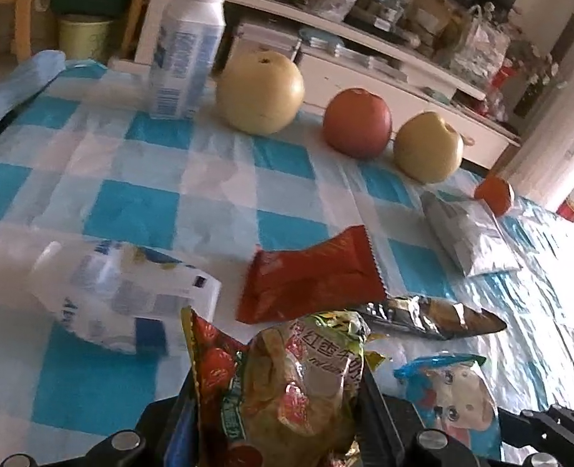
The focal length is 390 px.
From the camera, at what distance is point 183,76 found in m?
0.301

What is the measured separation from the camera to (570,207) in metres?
1.799

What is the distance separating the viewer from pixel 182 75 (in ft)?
0.983

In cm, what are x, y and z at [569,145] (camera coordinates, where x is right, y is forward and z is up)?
(134.6, 143.8, 45.8)

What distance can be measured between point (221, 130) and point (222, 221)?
0.413ft

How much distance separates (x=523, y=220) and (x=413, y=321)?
37.4cm

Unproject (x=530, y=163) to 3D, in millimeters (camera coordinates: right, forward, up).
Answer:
(1183, 1578, 368)

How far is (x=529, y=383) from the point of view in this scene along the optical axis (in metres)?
0.248

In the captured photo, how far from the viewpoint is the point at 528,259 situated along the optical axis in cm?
40.5

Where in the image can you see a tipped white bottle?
(123, 301)

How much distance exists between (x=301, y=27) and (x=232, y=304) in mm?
1328

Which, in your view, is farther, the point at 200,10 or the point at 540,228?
the point at 540,228

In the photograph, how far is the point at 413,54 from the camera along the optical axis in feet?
4.389

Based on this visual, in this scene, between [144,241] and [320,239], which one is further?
[320,239]

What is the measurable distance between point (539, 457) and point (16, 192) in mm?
285

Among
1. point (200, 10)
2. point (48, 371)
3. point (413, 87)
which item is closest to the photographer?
point (48, 371)

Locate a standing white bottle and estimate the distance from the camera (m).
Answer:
[185,50], 0.283 m

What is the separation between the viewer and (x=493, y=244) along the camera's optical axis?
34.1 cm

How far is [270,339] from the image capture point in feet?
0.365

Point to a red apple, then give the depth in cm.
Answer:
(356, 122), 36.8 cm

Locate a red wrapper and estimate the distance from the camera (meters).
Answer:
(311, 274), 0.201 meters

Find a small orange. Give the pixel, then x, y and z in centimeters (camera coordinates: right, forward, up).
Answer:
[494,193], at (25.5, 42.1, 5.4)
